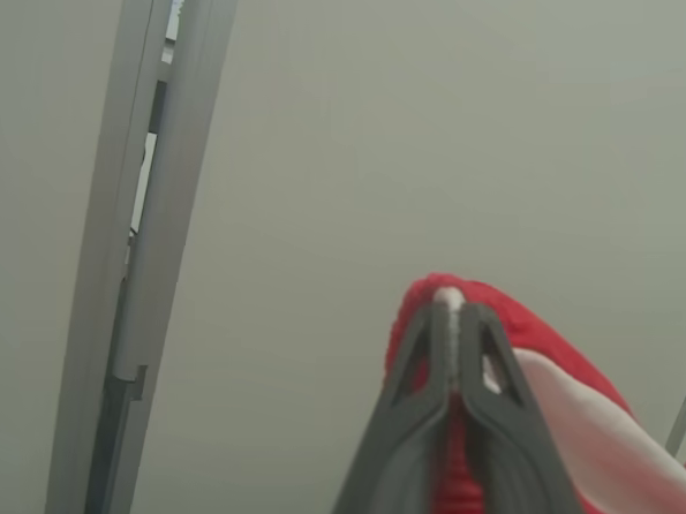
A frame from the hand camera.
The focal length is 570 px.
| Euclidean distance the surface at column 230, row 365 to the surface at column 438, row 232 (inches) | 9.9 |
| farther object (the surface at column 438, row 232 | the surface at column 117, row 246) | surface at column 438, row 232 |
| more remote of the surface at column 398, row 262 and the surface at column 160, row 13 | surface at column 398, row 262 |
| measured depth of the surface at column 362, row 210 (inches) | 23.1 |
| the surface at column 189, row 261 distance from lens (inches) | 21.3 |
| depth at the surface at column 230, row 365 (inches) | 23.3 |
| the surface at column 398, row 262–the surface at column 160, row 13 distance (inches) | 12.3 |
